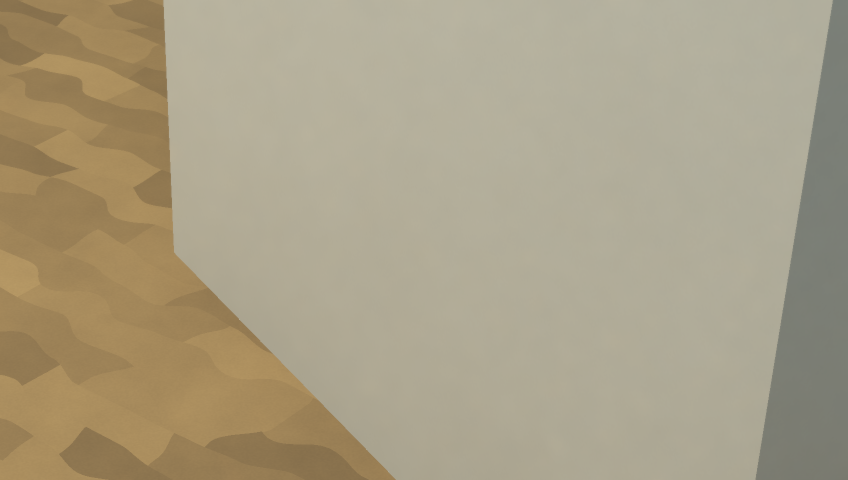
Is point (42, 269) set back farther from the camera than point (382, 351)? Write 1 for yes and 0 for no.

1

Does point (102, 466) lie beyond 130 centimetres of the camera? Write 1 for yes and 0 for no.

0

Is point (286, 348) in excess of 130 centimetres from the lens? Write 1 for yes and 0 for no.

0

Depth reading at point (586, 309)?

I'd say 42.3 centimetres.

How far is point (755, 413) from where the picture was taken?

Estimated at 37.7 centimetres.

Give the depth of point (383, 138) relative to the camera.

About 48.9 centimetres from the camera.

